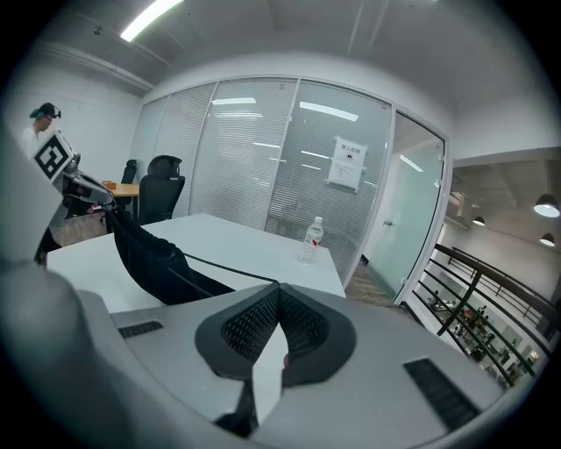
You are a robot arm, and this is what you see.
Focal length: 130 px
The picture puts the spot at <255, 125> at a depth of one hundred twenty-three centimetres.
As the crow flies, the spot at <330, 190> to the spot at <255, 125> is one hundred five centimetres.
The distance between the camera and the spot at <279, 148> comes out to one hundred twenty-five centimetres.
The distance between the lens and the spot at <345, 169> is one hundred eighteen centimetres.
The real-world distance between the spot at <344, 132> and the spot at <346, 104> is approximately thirty-five centimetres.
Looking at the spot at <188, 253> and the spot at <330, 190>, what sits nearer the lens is the spot at <188, 253>.
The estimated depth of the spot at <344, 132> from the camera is one hundred eleven centimetres.
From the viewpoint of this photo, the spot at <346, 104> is one hundred three centimetres away.
